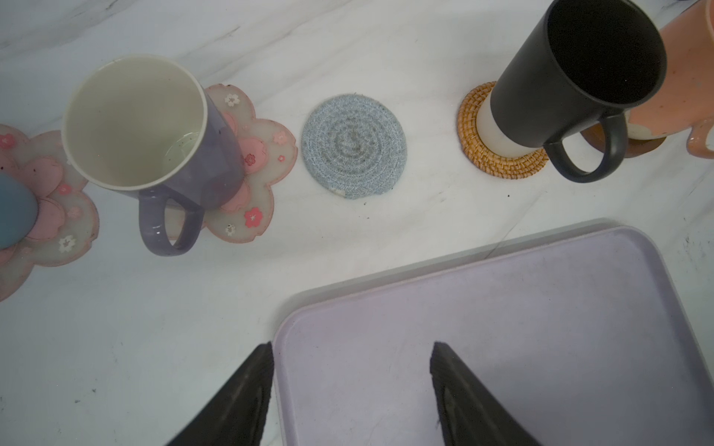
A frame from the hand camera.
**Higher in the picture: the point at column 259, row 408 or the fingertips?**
The fingertips.

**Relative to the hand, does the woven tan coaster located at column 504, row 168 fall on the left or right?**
Right.

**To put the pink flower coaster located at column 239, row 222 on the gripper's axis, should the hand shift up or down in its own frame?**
Down.

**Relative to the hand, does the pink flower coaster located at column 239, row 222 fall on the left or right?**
Left.

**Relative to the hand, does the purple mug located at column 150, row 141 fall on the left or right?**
Left.

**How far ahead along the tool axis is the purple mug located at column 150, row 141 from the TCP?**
0.156 m.

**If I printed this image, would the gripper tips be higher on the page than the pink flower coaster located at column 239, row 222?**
No.

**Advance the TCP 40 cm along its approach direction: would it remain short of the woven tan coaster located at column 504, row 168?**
No.

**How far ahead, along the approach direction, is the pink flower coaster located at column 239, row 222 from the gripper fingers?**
0.147 m.

